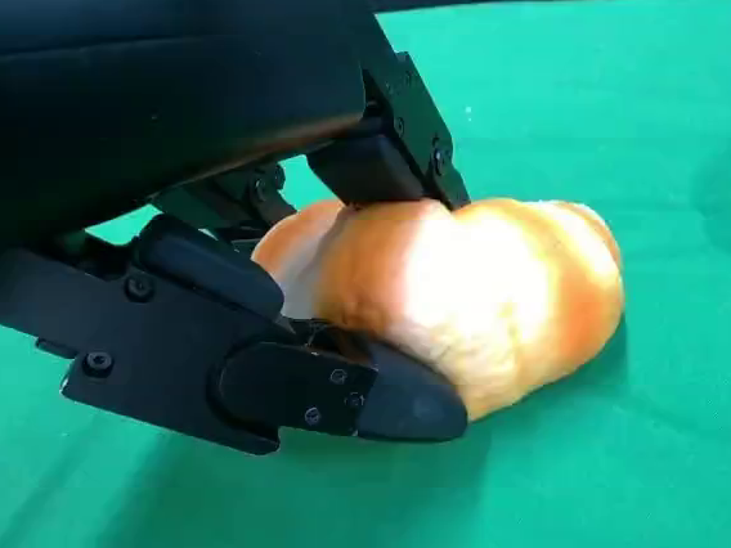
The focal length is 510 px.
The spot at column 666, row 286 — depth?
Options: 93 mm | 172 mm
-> 172 mm
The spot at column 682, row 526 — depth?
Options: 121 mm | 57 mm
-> 121 mm
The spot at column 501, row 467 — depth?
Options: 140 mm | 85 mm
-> 140 mm
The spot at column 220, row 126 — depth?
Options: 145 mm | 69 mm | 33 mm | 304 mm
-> 69 mm
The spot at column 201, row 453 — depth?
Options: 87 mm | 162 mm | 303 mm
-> 162 mm
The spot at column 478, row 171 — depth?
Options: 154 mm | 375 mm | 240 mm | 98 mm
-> 240 mm
